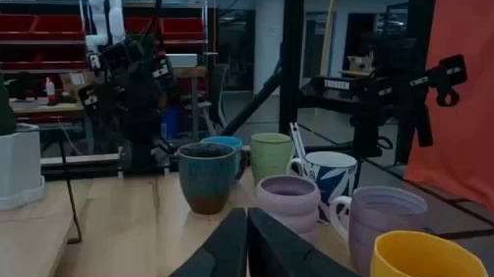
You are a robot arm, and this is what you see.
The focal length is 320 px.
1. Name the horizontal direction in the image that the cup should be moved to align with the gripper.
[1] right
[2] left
[2]
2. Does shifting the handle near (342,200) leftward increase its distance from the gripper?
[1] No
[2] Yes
[1]
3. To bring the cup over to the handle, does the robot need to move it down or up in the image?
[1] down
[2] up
[2]
